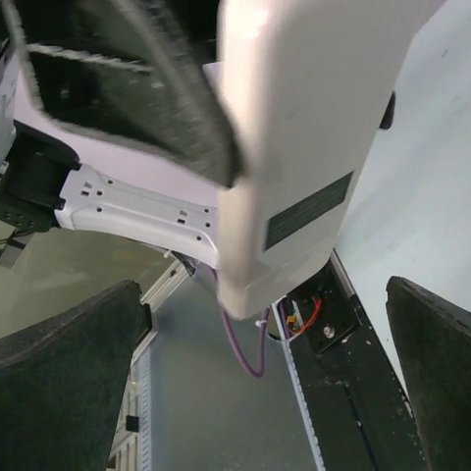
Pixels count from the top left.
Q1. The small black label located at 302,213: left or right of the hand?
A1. right

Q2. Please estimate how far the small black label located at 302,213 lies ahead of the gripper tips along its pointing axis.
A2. approx. 8 mm

